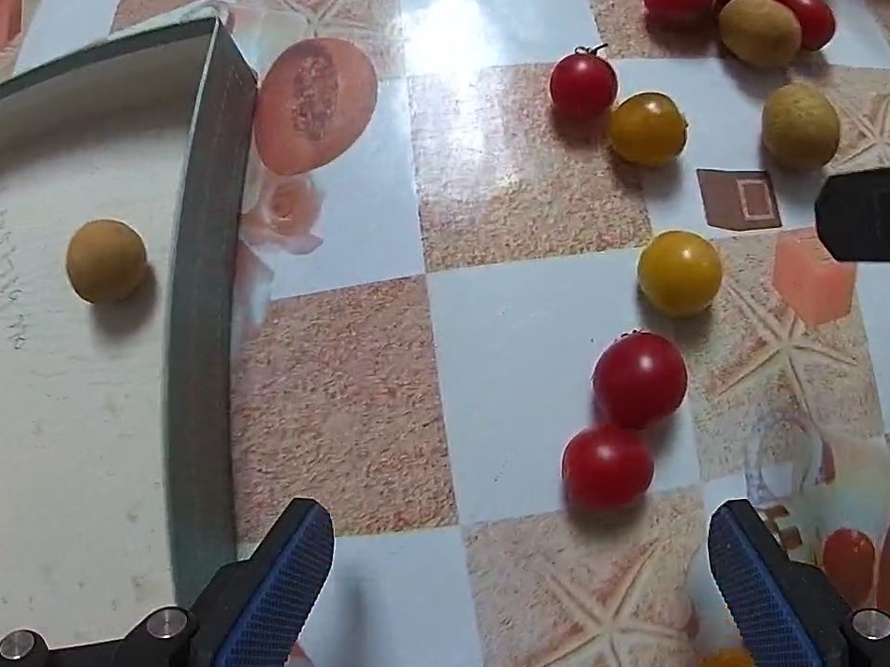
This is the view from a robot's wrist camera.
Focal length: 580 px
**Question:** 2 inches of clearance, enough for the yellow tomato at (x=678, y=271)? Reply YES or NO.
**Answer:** YES.

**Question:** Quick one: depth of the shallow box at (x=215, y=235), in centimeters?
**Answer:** Around 13.5 centimeters.

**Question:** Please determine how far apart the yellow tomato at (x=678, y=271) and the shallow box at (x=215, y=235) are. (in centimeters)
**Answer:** Around 11.9 centimeters.

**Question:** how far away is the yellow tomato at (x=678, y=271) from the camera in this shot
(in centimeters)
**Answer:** Around 13.5 centimeters.

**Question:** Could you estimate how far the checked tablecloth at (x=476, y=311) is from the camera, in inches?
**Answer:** Around 5.8 inches.

